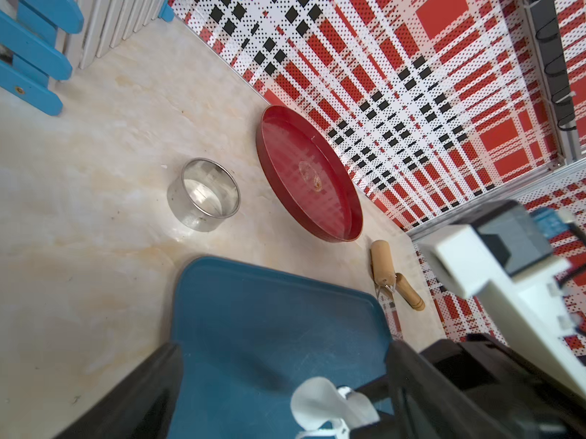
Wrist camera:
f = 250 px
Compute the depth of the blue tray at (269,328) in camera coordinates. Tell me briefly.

About 10.4 inches.

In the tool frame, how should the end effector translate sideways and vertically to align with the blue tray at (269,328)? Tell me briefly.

You'd move 0.5 inches to the left and 5.2 inches down.

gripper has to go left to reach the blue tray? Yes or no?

yes

